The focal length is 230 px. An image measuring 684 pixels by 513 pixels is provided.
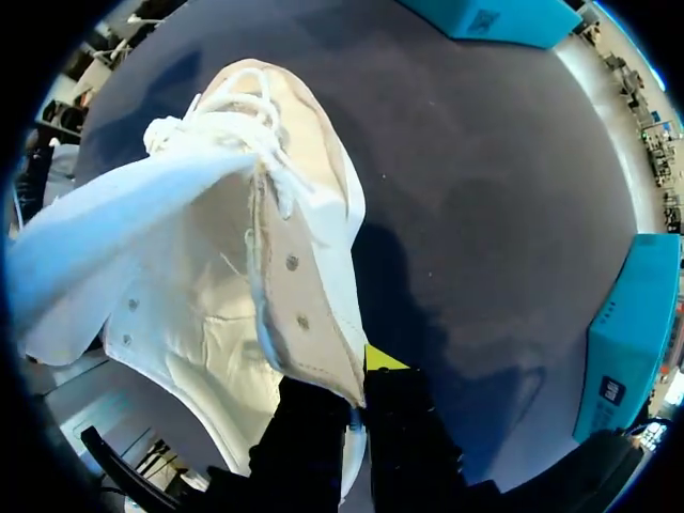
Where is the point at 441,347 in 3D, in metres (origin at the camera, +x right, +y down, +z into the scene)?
(0.069, 0.069, 0.165)

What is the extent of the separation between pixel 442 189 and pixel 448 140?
0.149 feet

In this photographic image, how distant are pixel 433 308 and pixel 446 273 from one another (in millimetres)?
29

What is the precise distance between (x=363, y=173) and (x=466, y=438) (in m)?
0.291

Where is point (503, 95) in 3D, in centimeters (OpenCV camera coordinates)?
(15.7, -17.9, 15.1)

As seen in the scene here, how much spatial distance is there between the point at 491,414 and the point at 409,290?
0.601 ft

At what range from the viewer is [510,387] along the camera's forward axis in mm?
171

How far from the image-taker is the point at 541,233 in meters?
0.161

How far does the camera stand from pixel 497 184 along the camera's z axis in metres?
0.157

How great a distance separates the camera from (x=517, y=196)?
158 mm

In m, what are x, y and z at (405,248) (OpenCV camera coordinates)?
(0.035, -0.010, 0.159)

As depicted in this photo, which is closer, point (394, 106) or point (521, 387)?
point (394, 106)

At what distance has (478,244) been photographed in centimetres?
16.0

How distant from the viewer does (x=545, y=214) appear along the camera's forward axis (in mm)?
160

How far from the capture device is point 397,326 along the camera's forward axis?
0.534 feet

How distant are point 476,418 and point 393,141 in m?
0.278

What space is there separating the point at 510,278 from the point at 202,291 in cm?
26.7

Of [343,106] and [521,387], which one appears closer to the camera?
[343,106]

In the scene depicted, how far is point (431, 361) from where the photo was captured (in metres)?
0.166

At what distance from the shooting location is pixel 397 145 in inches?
6.05
